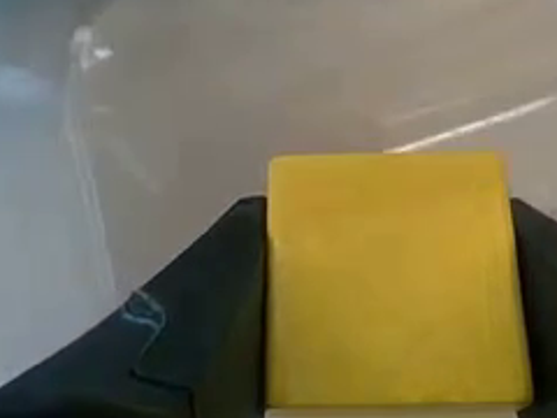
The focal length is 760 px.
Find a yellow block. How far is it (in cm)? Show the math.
Location: (391, 289)
Endpoints: (399, 154), (399, 405)
Size in pixels = 405 - 154 = 251 px
Real size ~ 2.8 cm
Distance from the camera = focal length * real size / size in pixels = 760 * 2.8 / 251 = 8.5 cm
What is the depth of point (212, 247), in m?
0.087
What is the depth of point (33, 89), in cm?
12.4
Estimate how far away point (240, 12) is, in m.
0.130
